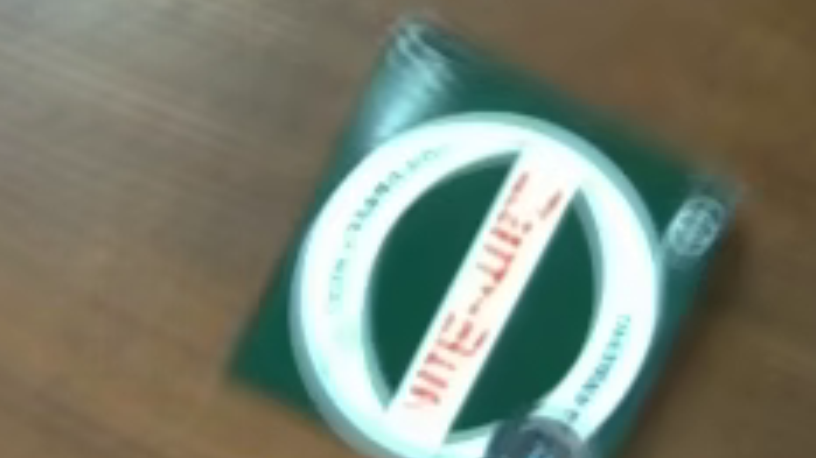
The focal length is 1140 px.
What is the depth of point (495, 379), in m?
0.180
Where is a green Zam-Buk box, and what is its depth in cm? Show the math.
Position in the image: (488, 281)
Endpoints: (318, 199), (659, 370)
Size in pixels = √((659 - 318)² + (370 - 199)²) = 381 px
True size ≈ 6.0 cm
Distance = focal length × true size / size in pixels = 1140 × 6.0 / 381 = 18.0 cm
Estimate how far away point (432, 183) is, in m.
0.178
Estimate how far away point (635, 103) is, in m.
0.204
